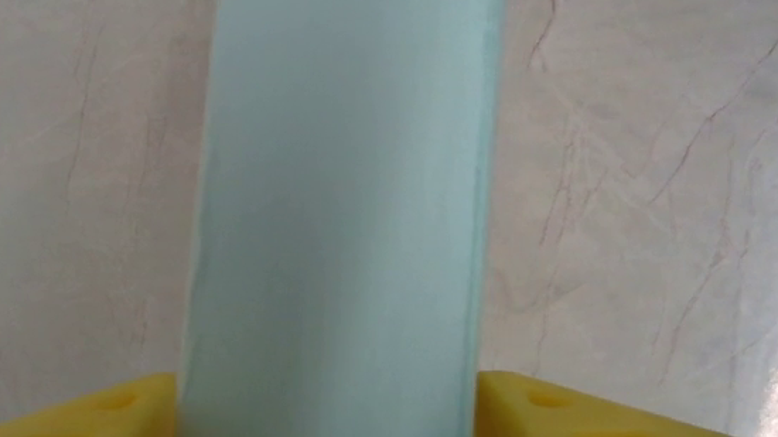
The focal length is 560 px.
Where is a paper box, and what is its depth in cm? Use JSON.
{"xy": [338, 205], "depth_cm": 7.7}
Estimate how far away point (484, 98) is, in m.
0.07
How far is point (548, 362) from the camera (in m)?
0.16
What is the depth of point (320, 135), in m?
0.08
